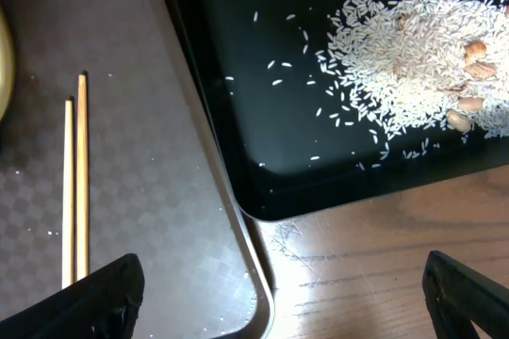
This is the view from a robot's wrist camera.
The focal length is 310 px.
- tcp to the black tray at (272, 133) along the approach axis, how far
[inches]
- about 6.0 inches
